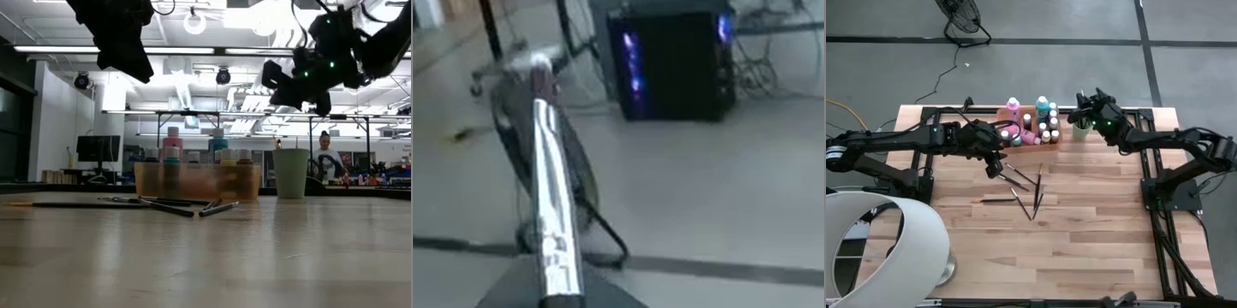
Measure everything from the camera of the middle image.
Q: How far off is the thin metal-ferruled paintbrush seen at column 547, row 200 from whoever took this picture?
A) 0.11m
B) 0.05m
C) 0.02m
A: A
Q: Is point column 778, row 179 farther from the camera than point column 759, row 23?
A) No
B) Yes
A: A
Q: Work out how far point column 453, row 117 is from the camera's viewpoint.
A) 3.21m
B) 6.62m
A: A
Q: What is the depth value of point column 612, row 25?
A) 1.64m
B) 2.64m
A: B
Q: distance from the thin metal-ferruled paintbrush seen at column 547, row 200 to point column 471, row 115?
A) 1.68m
B) 3.19m
A: B
Q: distance from camera to point column 727, row 272?
A) 3.19m
B) 1.80m
A: B
Q: Where along the depth axis is point column 697, row 28, counting from the camera?
A) 1.48m
B) 4.29m
C) 2.52m
A: C
Q: the depth at point column 471, row 115?
A) 6.23m
B) 3.19m
A: B
